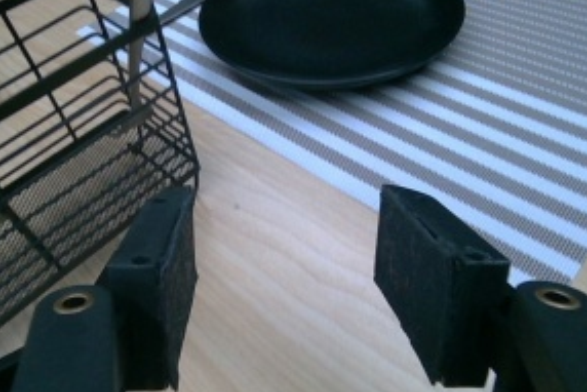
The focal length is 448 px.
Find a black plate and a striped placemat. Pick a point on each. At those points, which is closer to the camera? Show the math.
Black plate: pixel (335, 13), depth ≈ 39.0 cm
Striped placemat: pixel (534, 97), depth ≈ 31.0 cm
Depths: 31.0 < 39.0
Answer: striped placemat
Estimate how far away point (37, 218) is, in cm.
28.9
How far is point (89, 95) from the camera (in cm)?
37.0
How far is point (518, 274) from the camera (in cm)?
23.1
